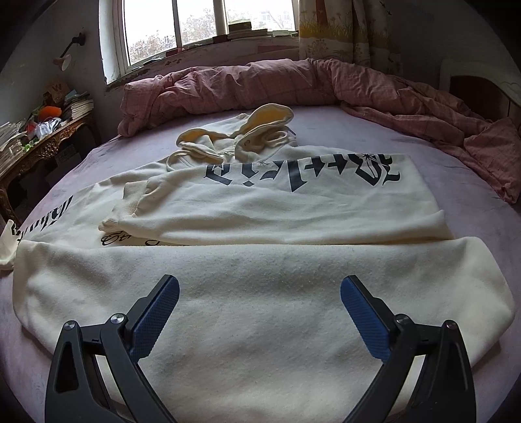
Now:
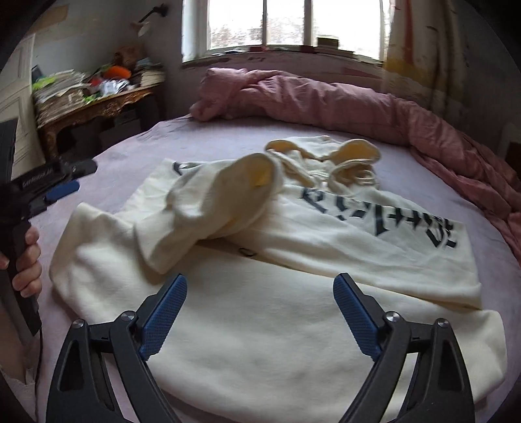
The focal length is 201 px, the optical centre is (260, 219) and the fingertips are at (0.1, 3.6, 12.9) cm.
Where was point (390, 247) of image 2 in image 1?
[311, 198]
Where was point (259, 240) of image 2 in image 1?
[155, 228]
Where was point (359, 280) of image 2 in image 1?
[269, 242]
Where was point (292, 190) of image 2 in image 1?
[197, 172]
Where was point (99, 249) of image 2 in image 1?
[42, 275]
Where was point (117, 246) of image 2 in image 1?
[56, 269]
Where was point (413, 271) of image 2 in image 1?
[344, 216]
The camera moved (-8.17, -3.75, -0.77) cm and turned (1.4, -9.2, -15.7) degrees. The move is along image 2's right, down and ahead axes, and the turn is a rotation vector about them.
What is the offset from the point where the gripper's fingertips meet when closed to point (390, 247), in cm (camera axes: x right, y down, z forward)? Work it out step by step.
Match in image 1: (311, 198)
Lens distortion: too large to triangulate
Depth by eye: about 24.7 cm
Right of the camera: about 19.1 cm
Down from the camera: about 4.1 cm
From the fingertips = (right, down, depth) - fingertips = (19.1, 4.1, 24.7) - (0.1, 3.6, 12.9) = (19.0, 0.5, 11.8) cm
Between the fingers? no
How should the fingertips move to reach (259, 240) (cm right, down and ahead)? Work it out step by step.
Match in image 1: (155, 228)
Lens distortion: too large to triangulate
Depth by eye: about 23.2 cm
Right of the camera = (x - centre x) * depth / focal length = (259 - 260) * 23.2 / 201 = -0.1 cm
Down from the camera = (y - centre y) * depth / focal length = (240 - 219) * 23.2 / 201 = 2.4 cm
From the fingertips = (right, down, depth) - fingertips = (-0.1, 2.4, 23.2) - (0.1, 3.6, 12.9) = (-0.2, -1.2, 10.3) cm
Between the fingers? no
